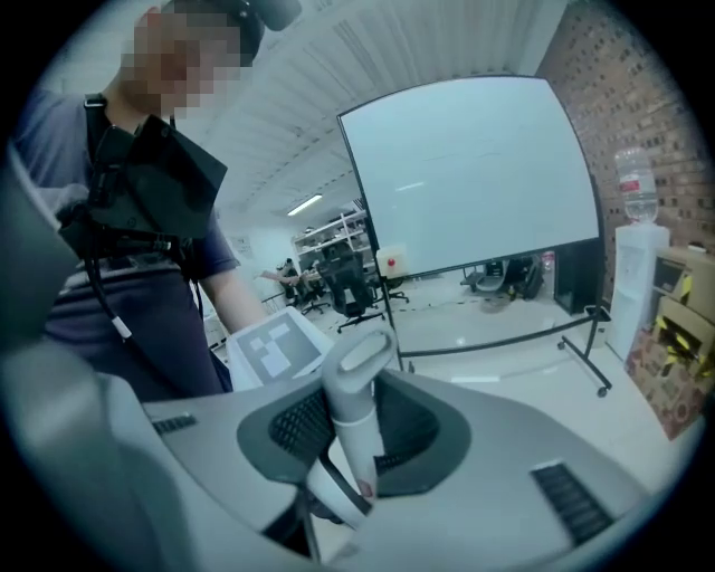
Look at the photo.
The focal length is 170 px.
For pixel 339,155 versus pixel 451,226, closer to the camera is pixel 451,226.
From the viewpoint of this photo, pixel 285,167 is 2.63 m away.
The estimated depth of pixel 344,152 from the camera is 2.75 m.
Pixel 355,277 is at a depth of 1.83 m.
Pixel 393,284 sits 2.53 m from the camera.
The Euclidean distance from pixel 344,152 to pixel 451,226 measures 3.15 m.
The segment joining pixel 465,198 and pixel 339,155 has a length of 3.18 m.
